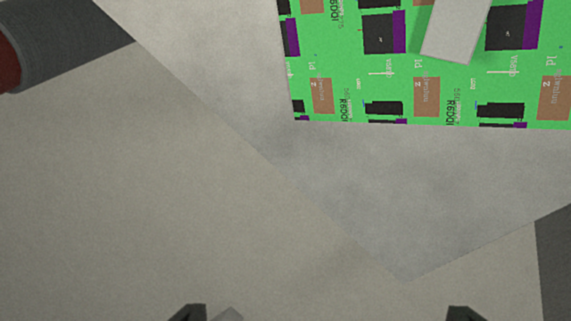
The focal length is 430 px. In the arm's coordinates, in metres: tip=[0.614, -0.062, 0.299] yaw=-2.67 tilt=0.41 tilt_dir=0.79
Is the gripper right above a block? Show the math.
Block: pixel (455, 29)
Going straight down, the gripper lands at: (432, 51)
Error right in the image ≈ 0.010 m
Error up in the image ≈ 0.014 m
Image right, in the arm's axes = (cos(yaw), sin(yaw)) = (cos(-2.67), sin(-2.67)) = (-0.891, -0.454)
Image up, in the arm's axes = (-sin(yaw), cos(yaw)) = (0.454, -0.891)
Move = error right × image right + error up × image up = 0.010 × (-0.891, -0.454) + 0.014 × (0.454, -0.891) = (-0.003, -0.017) m
Target = tip + move = (0.614, -0.062) + (-0.003, -0.017) = (0.611, -0.079) m
Length of the move = √((-0.003)² + (-0.017)²) = 0.017 m
Lined up (within 0.02 m)? 0.017 < 0.02, so yes
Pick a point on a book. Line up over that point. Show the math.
Book: pixel (407, 86)
Going straight down, the gripper lands at: (432, 51)
Error right in the image ≈ -0.014 m
Error up in the image ≈ -0.033 m
Image right, in the arm's axes = (cos(yaw), sin(yaw)) = (cos(-2.67), sin(-2.67)) = (-0.891, -0.454)
Image up, in the arm's axes = (-sin(yaw), cos(yaw)) = (0.454, -0.891)
Move = error right × image right + error up × image up = -0.014 × (-0.891, -0.454) + (-0.033) × (0.454, -0.891) = (-0.003, 0.036) m
Target = tip + move = (0.614, -0.062) + (-0.003, 0.036) = (0.611, -0.026) m
Length of the move = √((-0.003)² + 0.036²) = 0.036 m
Already lined up (within 0.02 m)? 0.036 ≥ 0.02, so no
